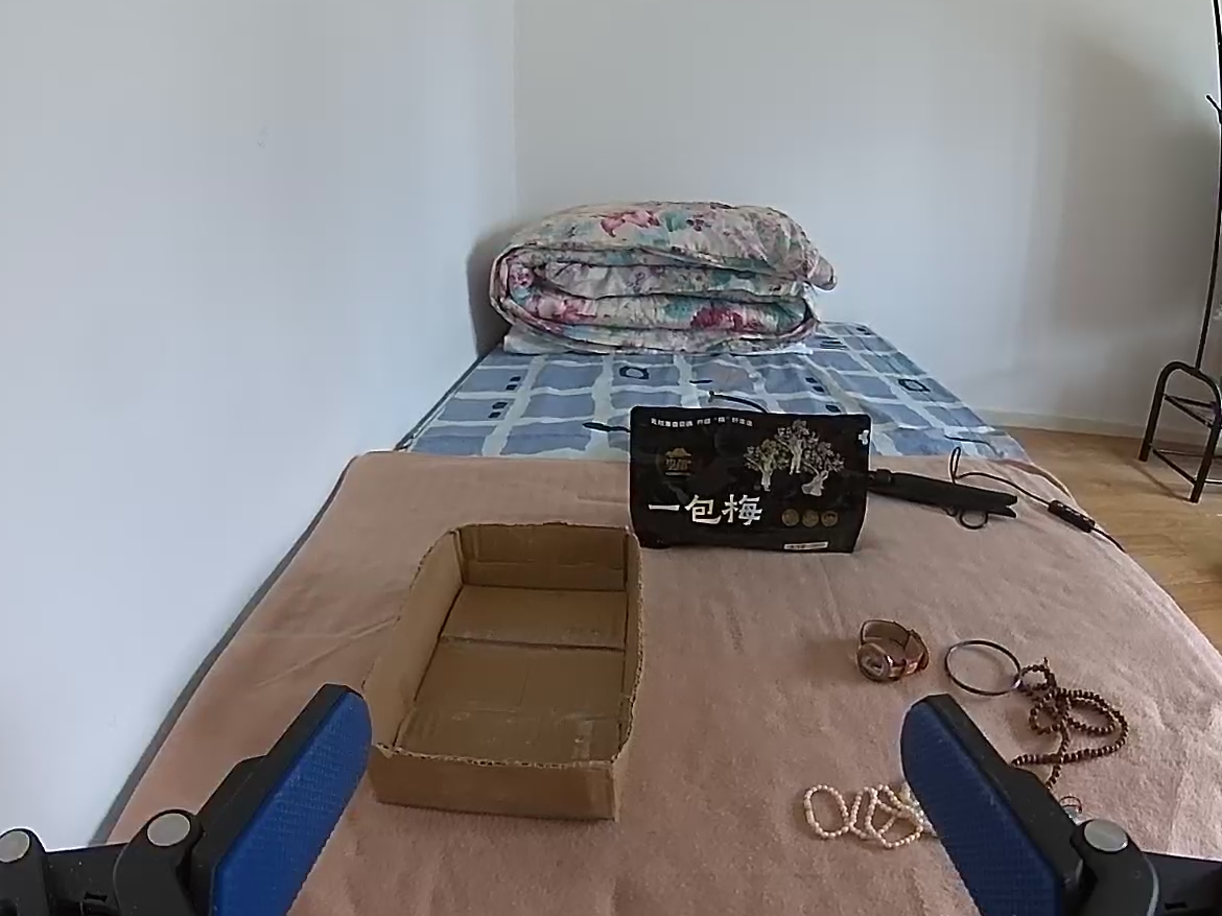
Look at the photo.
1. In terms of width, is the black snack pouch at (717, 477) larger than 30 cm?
nope
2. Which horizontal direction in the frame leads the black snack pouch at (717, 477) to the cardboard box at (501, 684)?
left
